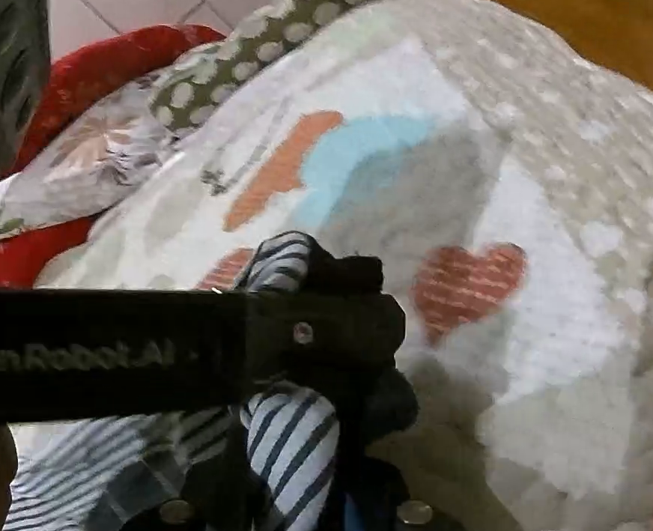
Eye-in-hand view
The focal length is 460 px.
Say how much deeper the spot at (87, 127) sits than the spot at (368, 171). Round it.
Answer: ~55 centimeters
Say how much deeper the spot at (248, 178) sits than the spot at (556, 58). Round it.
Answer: ~13 centimeters
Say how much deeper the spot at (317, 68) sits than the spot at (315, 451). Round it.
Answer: ~37 centimeters
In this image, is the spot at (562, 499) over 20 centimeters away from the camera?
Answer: no
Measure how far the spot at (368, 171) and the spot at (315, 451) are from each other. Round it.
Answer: ~18 centimeters
